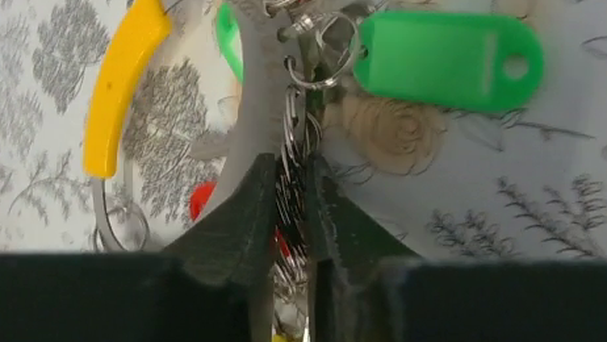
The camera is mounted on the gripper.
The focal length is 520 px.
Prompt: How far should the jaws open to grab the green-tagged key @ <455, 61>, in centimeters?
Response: Probably around 2.1cm.

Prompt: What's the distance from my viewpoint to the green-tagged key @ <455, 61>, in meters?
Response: The green-tagged key @ <455, 61> sits about 0.112m away.

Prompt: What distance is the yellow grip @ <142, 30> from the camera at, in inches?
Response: 7.1in or so.

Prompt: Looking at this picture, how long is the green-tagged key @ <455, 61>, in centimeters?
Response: It's 4.1cm long.

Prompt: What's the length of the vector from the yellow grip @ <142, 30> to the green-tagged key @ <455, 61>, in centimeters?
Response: My estimate is 11.2cm.

